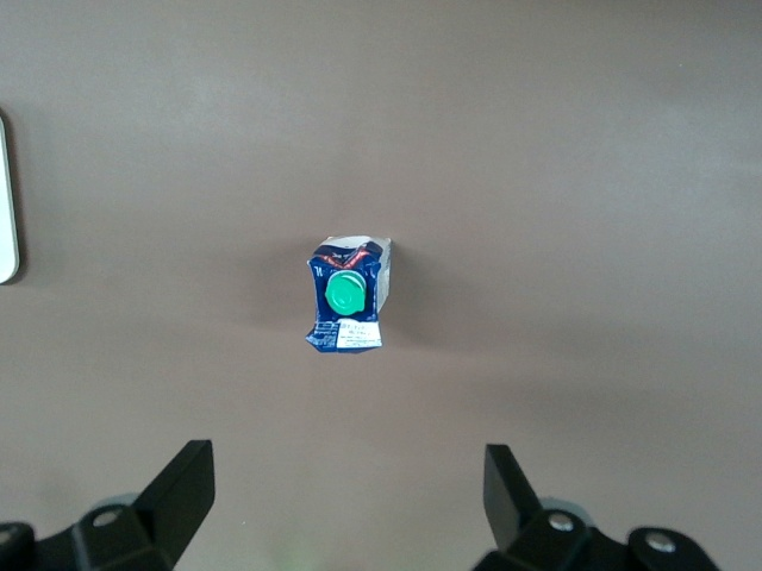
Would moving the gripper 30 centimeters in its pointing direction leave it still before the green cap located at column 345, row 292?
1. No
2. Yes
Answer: 1
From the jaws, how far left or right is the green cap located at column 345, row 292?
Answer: 1.7 centimeters left
